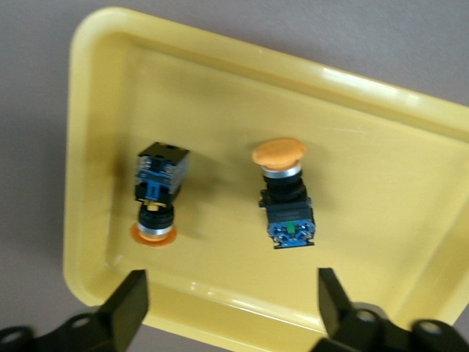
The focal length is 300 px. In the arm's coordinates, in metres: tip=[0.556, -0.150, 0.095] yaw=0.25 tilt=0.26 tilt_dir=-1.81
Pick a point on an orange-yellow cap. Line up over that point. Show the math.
Orange-yellow cap: at (279, 155)
Where the gripper would land: (252, 197)
Error right in the image ≈ 0.022 m
Error up in the image ≈ 0.047 m
Image right, in the arm's axes = (cos(yaw), sin(yaw)) = (cos(0.25), sin(0.25)) = (0.969, 0.247)
Image up, in the arm's axes = (-sin(yaw), cos(yaw)) = (-0.247, 0.969)
Move = error right × image right + error up × image up = 0.022 × (0.969, 0.247) + 0.047 × (-0.247, 0.969) = (0.010, 0.051) m
New position = tip + move = (0.556, -0.150) + (0.010, 0.051) = (0.566, -0.099) m
Distance to move = √(0.010² + 0.051²) = 0.052 m
Lined up to begin with (within 0.02 m)? 0.052 ≥ 0.02, so no
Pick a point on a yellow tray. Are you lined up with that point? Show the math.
Yellow tray: at (403, 163)
Where the gripper would land: (252, 197)
Error right in the image ≈ 0.115 m
Error up in the image ≈ 0.034 m
Image right, in the arm's axes = (cos(yaw), sin(yaw)) = (cos(0.25), sin(0.25)) = (0.969, 0.247)
Image up, in the arm's axes = (-sin(yaw), cos(yaw)) = (-0.247, 0.969)
Move = error right × image right + error up × image up = 0.115 × (0.969, 0.247) + 0.034 × (-0.247, 0.969) = (0.103, 0.061) m
New position = tip + move = (0.556, -0.150) + (0.103, 0.061) = (0.659, -0.089) m
Distance to move = √(0.103² + 0.061²) = 0.120 m
Lined up (within 0.02 m)? 0.120 ≥ 0.02, so no
